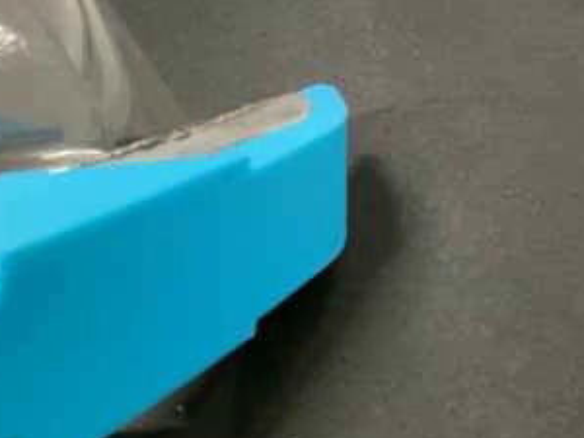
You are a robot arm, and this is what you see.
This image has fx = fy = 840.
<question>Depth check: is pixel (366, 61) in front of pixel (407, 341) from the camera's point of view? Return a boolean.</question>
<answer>False</answer>
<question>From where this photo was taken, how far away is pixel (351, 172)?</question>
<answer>It's 19.1 cm away.</answer>
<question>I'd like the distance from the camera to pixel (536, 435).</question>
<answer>It's about 14.0 cm away.</answer>
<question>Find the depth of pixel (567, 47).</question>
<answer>Somewhere near 21.7 cm.</answer>
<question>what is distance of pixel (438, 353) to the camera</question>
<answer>The depth is 15.4 cm.</answer>
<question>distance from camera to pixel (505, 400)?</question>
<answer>Depth: 14.6 cm.</answer>
